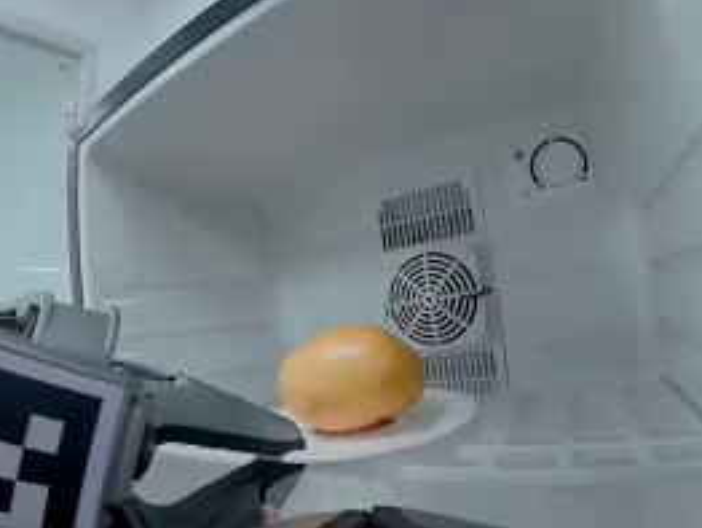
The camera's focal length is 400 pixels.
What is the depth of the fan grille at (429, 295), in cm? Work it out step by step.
Actual size ≈ 8.5 cm
Edges: (400, 266), (464, 331)
Size in the image = sqrt((464 - 400)^2 + (331 - 266)^2) = 91 px
Depth = focal length * actual size / size in the image = 400 * 8.5 / 91 = 37.4 cm
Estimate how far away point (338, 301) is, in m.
0.41
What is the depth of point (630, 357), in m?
0.30
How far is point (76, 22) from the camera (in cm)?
131.0
